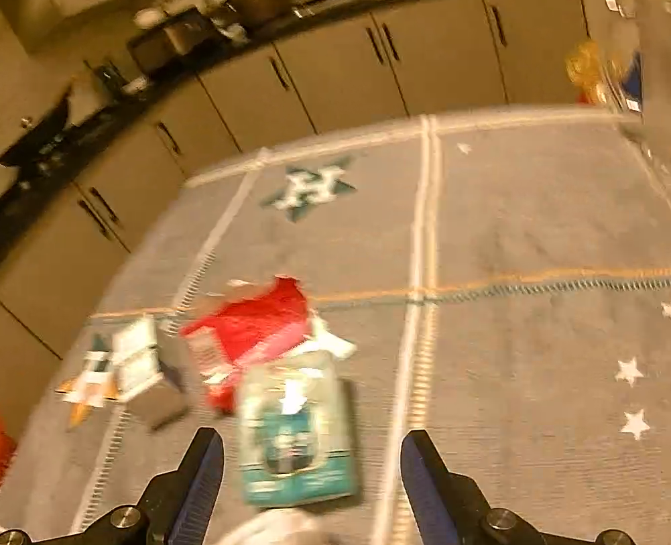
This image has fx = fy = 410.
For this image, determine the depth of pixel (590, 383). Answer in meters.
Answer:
0.177
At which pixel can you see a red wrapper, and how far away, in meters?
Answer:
(255, 327), 0.264 meters
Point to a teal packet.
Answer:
(295, 438)
